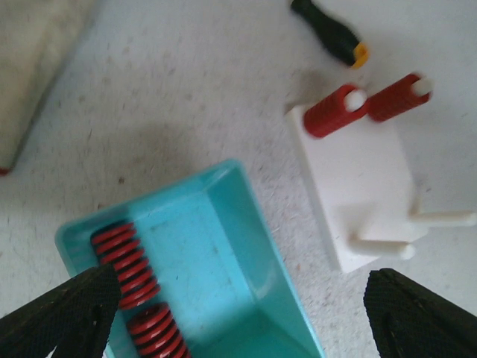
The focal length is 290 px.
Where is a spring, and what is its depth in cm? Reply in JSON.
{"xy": [116, 245], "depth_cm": 19.2}
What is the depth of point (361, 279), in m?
0.287
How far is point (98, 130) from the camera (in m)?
0.224
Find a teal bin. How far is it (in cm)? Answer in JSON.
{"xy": [204, 234], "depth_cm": 23.7}
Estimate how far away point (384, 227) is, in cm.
28.8
